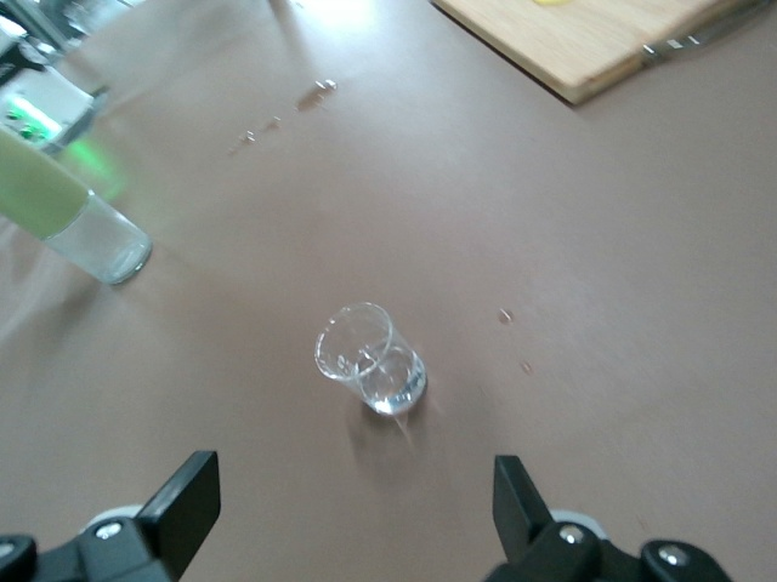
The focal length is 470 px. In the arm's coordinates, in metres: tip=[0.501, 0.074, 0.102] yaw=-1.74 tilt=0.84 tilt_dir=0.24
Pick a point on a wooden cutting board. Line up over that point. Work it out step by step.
Wooden cutting board: at (580, 45)
Spot straight below the gripper: (455, 519)
Gap right in the image: about 0.152 m
Gap up in the image: about 0.353 m
Image right, in the arm's axes = (cos(yaw), sin(yaw)) = (cos(-1.74), sin(-1.74)) = (-0.168, -0.986)
Image up, in the arm's axes = (-sin(yaw), cos(yaw)) = (0.986, -0.168)
Move = gap right * image right + gap up * image up = 0.152 * (-0.168, -0.986) + 0.353 * (0.986, -0.168) = (0.323, -0.209) m
Goal = tip + move = (0.501, 0.074) + (0.323, -0.209) = (0.824, -0.135) m
Distance to move = sqrt(0.323^2 + (-0.209)^2) = 0.385 m
Lined up already (within 0.02 m)? 0.385 >= 0.02, so no
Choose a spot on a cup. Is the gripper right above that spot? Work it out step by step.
Cup: at (362, 352)
Spot straight below the gripper: (455, 519)
Gap right in the image: about -0.049 m
Gap up in the image: about 0.104 m
Image right, in the arm's axes = (cos(yaw), sin(yaw)) = (cos(-1.74), sin(-1.74)) = (-0.168, -0.986)
Image up, in the arm's axes = (-sin(yaw), cos(yaw)) = (0.986, -0.168)
Move = gap right * image right + gap up * image up = -0.049 * (-0.168, -0.986) + 0.104 * (0.986, -0.168) = (0.111, 0.031) m
Goal = tip + move = (0.501, 0.074) + (0.111, 0.031) = (0.612, 0.105) m
Distance to move = sqrt(0.111^2 + 0.031^2) = 0.115 m
Lined up (within 0.02 m)? 0.115 >= 0.02, so no
